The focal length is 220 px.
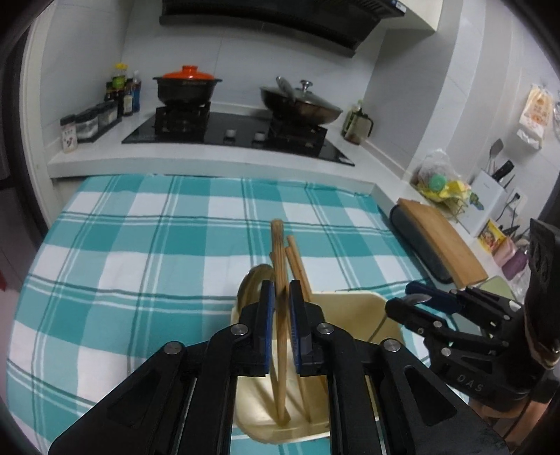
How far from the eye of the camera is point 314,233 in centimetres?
44.9

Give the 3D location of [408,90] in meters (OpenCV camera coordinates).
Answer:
(0.558, -0.608, 0.652)

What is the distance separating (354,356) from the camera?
64 mm

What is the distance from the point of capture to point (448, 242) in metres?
0.438

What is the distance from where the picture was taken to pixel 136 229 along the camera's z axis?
33.6cm

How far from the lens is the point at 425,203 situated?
65.6 centimetres

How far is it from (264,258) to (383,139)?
0.847 meters

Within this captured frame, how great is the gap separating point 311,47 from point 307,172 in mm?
734

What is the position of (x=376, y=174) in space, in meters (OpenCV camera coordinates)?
(0.355, -0.206, 0.702)

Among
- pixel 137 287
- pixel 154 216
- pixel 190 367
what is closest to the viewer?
pixel 190 367

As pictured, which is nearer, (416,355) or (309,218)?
(416,355)

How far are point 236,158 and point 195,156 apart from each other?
0.105m

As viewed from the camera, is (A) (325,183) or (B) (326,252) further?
(A) (325,183)

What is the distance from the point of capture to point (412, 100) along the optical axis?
646 millimetres

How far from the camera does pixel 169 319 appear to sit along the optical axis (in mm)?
245

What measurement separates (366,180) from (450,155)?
1.614 feet

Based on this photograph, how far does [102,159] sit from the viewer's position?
38.7cm
